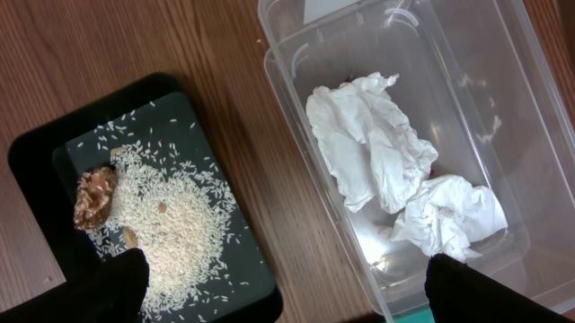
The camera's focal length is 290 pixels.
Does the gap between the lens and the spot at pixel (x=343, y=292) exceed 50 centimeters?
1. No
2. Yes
1.
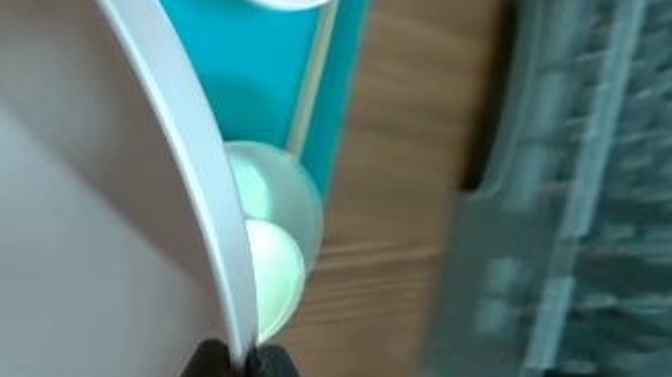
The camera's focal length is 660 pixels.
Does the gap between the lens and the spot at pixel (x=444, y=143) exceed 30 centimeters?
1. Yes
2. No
1.
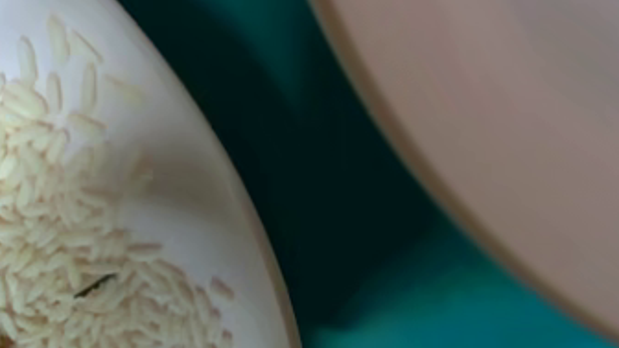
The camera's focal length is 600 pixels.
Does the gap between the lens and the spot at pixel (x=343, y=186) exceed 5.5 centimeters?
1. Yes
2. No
1.
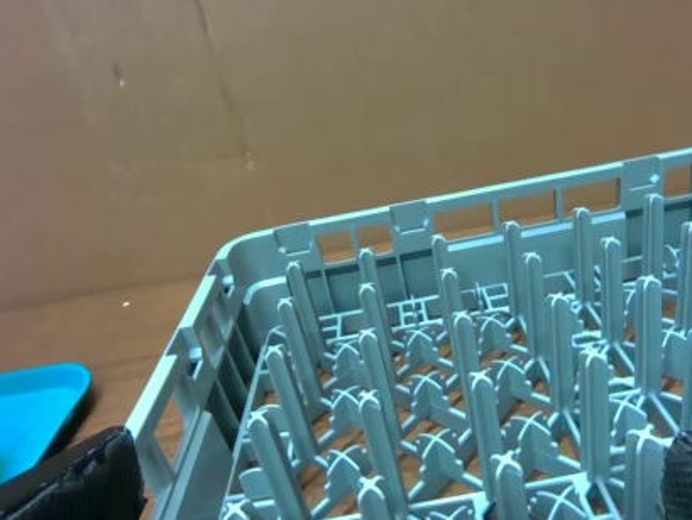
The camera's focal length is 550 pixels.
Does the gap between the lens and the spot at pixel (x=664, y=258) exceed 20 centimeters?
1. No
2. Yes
2.
